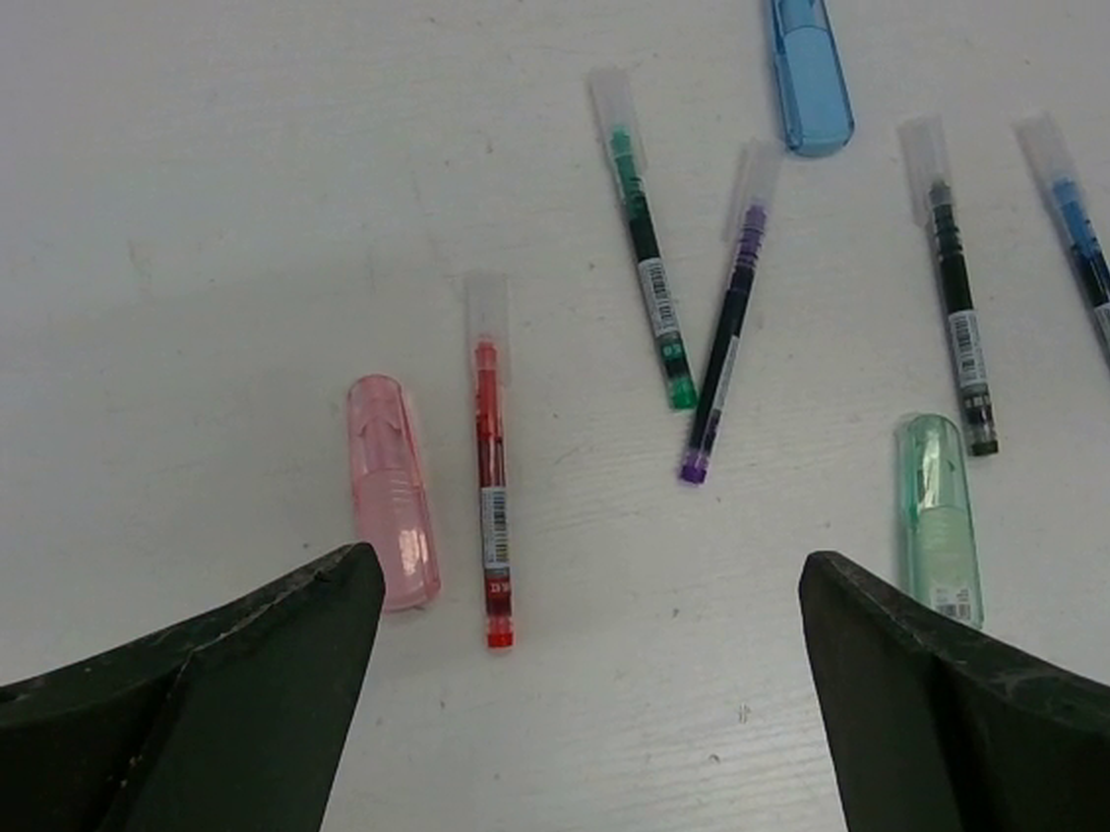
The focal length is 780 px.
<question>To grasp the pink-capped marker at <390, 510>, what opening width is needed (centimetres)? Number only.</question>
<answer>2.3</answer>
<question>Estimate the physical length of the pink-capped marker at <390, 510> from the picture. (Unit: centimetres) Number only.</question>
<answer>8.5</answer>
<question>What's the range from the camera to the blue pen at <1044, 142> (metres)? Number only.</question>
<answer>0.324</answer>
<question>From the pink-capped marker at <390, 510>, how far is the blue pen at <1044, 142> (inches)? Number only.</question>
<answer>12.1</answer>
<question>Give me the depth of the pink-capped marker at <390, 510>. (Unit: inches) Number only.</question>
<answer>10.8</answer>
